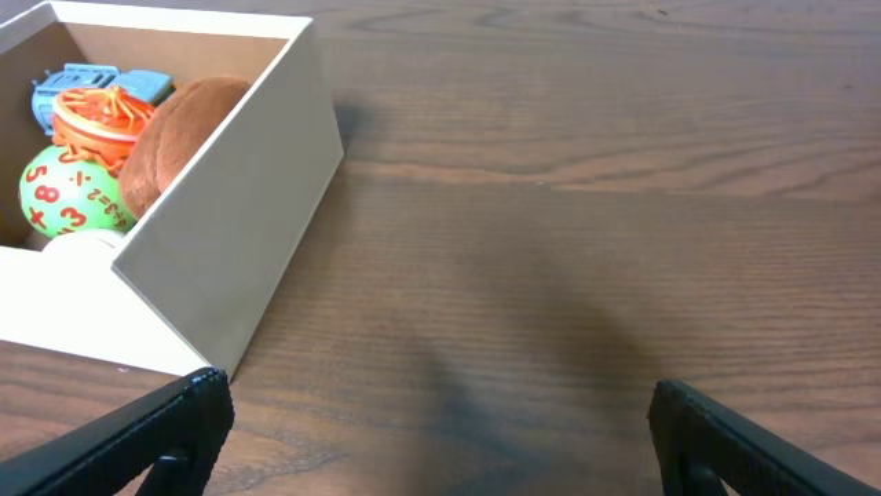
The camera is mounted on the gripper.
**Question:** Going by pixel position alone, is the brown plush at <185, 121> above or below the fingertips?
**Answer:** above

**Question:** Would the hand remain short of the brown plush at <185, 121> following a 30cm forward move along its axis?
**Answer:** no

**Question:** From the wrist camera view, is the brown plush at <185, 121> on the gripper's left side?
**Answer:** yes

